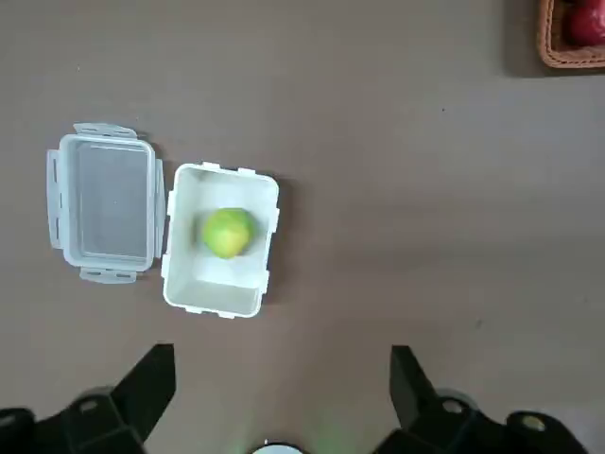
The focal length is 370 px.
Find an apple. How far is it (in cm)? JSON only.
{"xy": [228, 234], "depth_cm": 57.7}
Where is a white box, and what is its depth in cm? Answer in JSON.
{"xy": [219, 308], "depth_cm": 57.0}
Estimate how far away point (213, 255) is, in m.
0.649
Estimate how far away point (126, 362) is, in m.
0.690
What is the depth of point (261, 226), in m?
0.640
